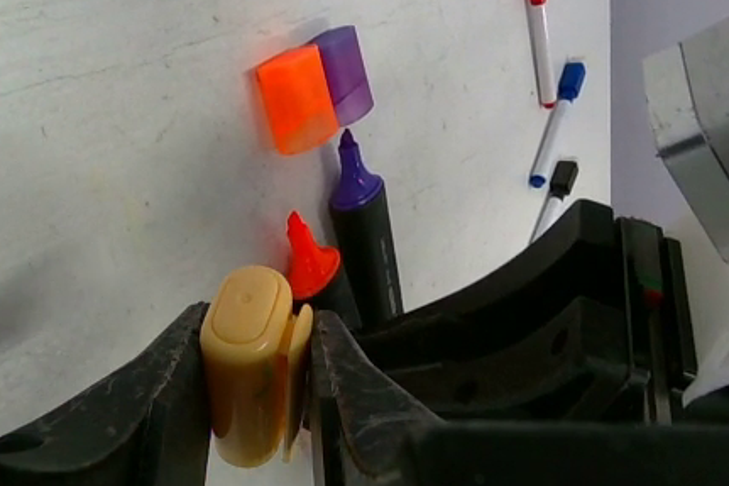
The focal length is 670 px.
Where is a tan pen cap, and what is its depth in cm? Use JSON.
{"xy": [249, 378], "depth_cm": 11.8}
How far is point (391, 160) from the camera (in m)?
0.30
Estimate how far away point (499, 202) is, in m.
0.40
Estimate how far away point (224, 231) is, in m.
0.22
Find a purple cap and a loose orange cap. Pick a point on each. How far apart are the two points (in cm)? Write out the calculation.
Purple cap: pixel (345, 73), depth: about 23.8 cm
Loose orange cap: pixel (300, 99), depth: about 22.2 cm
Gap in the image plane: about 2.1 cm
Depth gap = 23.8 - 22.2 = 1.6 cm
Total distance = sqrt(gap in the image plane^2 + depth gap^2) = sqrt(2.1^2 + 1.6^2) = 2.6 cm
